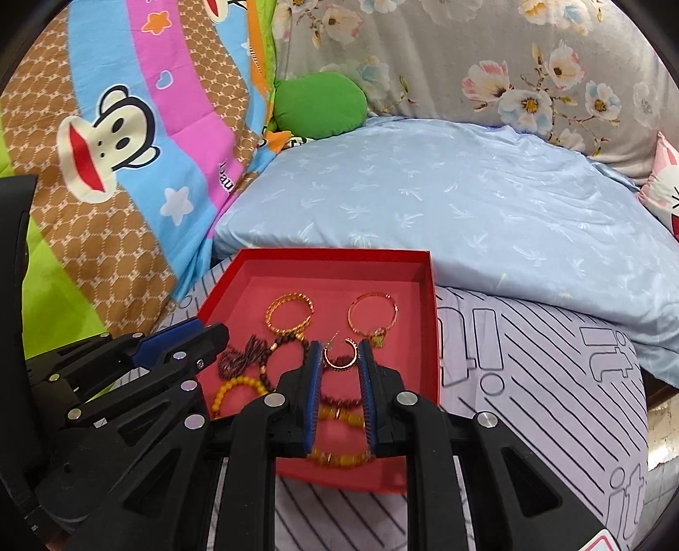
Need the camera-distance difference: point <374, 123> minus point <348, 398>. Report lengths in inches. A rough figure will do. Format: JSON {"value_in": 23}
Which object, point <312, 491> or point <394, 411>, has more distance to the camera? Format: JSON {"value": "point <312, 491>"}
Would point <317, 333> be more than 7 inches from the camera in this shot? Format: JSON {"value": true}
Along the viewing direction, how far away is point <210, 179>? Report lengths in inches. A rough figure will do. Format: JSON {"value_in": 16}
For this image, determine the depth of point <196, 223>. Report lengths in inches. A rough figure will do. Format: JSON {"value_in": 15}
Point <312, 491> and point <210, 179>: distance? Report lengths in inches. A rough figure will do. Format: JSON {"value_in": 19}
